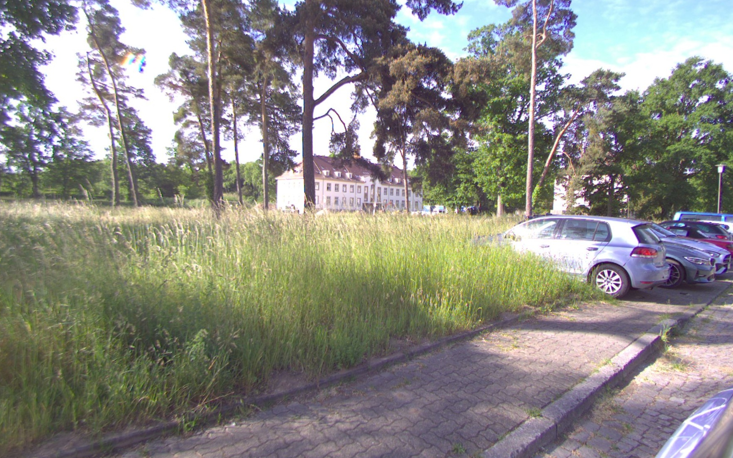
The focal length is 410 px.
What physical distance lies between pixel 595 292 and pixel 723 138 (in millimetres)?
83577

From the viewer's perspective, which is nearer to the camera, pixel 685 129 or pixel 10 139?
pixel 685 129

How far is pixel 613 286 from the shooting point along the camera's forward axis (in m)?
7.53

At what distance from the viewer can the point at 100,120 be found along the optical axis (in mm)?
46903

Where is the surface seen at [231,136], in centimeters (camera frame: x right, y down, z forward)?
(-1682, -1117, 5111)

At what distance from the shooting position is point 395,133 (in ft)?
46.7

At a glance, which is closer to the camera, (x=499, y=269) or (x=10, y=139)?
(x=499, y=269)

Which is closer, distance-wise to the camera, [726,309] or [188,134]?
[726,309]

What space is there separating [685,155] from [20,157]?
11420cm

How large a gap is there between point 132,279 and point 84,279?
821 mm

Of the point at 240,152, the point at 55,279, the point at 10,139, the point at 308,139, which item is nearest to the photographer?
the point at 55,279

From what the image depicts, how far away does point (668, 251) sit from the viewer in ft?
25.4

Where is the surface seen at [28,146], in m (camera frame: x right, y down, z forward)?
(-63.95, -15.11, 77.68)

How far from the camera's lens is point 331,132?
1479cm

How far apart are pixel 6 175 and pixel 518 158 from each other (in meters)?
89.7

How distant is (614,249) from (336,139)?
9.74 metres

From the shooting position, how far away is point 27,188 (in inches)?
3144

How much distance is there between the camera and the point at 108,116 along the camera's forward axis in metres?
42.7

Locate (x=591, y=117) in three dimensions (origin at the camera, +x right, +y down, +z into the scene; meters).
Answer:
(27.77, -13.15, 50.34)

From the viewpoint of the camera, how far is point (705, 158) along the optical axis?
72647mm

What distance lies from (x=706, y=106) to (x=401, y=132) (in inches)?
2833

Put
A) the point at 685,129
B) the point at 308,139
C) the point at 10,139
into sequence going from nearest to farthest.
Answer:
the point at 308,139 → the point at 685,129 → the point at 10,139

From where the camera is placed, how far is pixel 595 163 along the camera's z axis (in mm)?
51630
